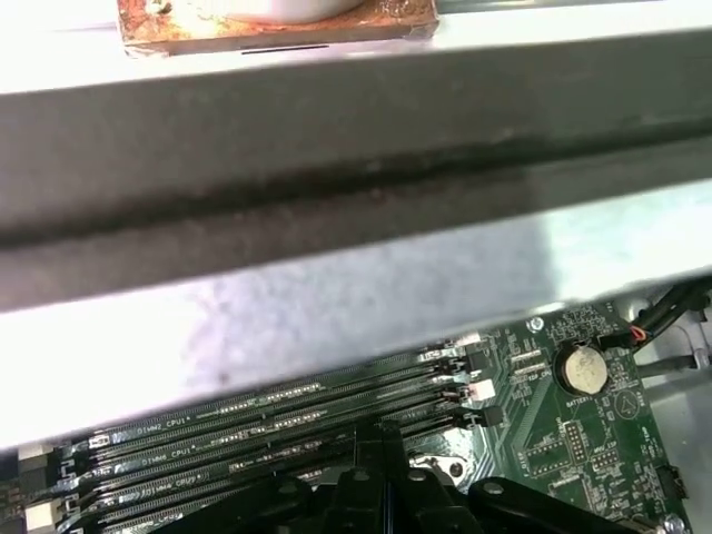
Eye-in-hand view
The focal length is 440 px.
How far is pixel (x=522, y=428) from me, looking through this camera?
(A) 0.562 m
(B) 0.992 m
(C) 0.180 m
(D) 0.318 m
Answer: C
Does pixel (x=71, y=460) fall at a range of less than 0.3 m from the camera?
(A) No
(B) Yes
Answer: B
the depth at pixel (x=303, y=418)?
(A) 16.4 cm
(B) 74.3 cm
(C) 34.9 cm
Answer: A
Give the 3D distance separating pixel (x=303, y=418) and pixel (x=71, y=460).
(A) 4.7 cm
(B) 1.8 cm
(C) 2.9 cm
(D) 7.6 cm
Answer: D
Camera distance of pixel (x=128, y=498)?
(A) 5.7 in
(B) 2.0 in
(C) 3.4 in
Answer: A
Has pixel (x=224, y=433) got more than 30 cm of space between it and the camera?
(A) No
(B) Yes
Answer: A
